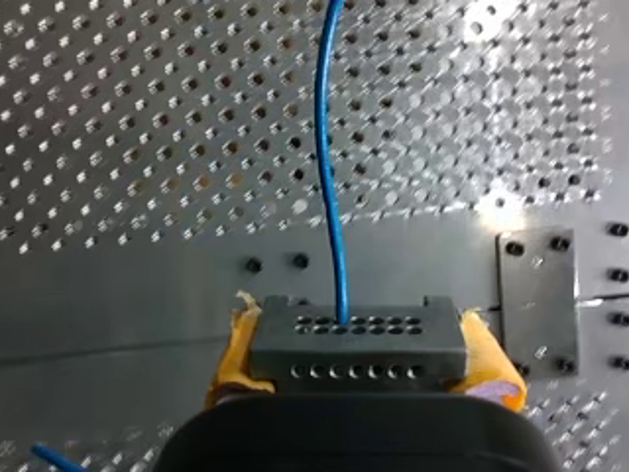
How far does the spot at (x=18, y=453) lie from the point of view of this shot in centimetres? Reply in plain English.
The z-distance from the camera to the spot at (x=18, y=453) is 39 cm.
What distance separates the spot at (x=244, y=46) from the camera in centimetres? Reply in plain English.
The distance between the lens and the spot at (x=244, y=46) is 37 cm.
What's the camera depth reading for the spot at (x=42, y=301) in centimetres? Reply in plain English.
The depth of the spot at (x=42, y=301) is 38 cm.
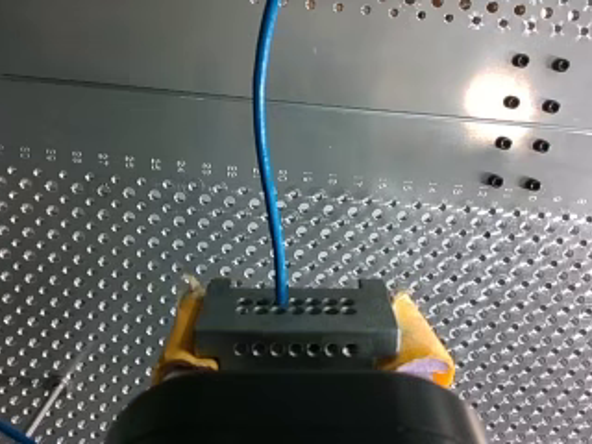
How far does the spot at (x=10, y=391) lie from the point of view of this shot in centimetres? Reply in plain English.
The z-distance from the camera to the spot at (x=10, y=391) is 49 cm.
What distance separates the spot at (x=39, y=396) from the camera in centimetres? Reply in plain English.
The distance between the lens and the spot at (x=39, y=396) is 49 cm.
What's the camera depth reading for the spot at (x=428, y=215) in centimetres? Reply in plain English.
The depth of the spot at (x=428, y=215) is 45 cm.
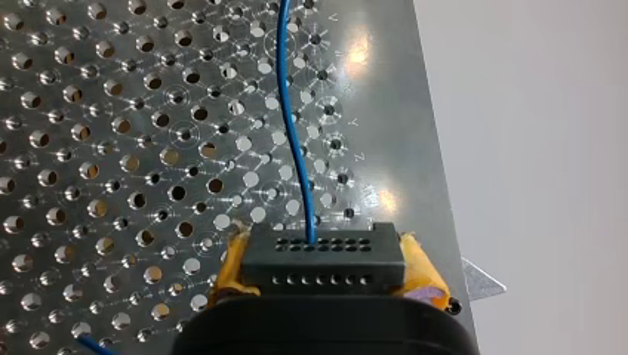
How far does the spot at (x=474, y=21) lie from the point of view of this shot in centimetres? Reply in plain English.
The z-distance from the camera to the spot at (x=474, y=21) is 28 cm.
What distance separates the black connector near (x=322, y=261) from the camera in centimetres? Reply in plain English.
The distance between the lens and the black connector near (x=322, y=261) is 11 cm.
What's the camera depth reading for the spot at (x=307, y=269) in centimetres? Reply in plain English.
The depth of the spot at (x=307, y=269) is 11 cm.
